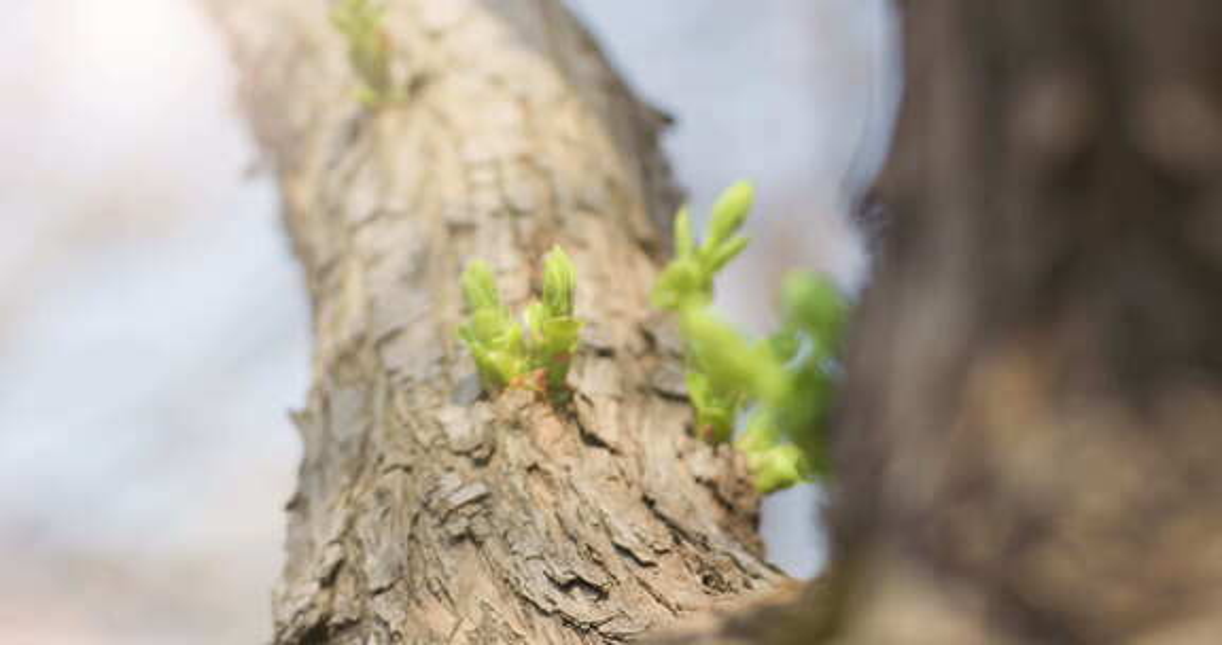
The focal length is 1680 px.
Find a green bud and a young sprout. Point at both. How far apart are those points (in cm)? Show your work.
Green bud: pixel (730, 355), depth ≈ 29.0 cm
Young sprout: pixel (747, 363), depth ≈ 28.7 cm
Offset across the image ≈ 0.3 cm
Depth offset = 29.0 − 28.7 = 0.3 cm
Straight-line distance = √(offset across the image² + depth offset²) = √(0.3² + 0.3²) = 0.4 cm
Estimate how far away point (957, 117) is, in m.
0.223
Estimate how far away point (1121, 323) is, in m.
0.212
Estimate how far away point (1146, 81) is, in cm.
21.0
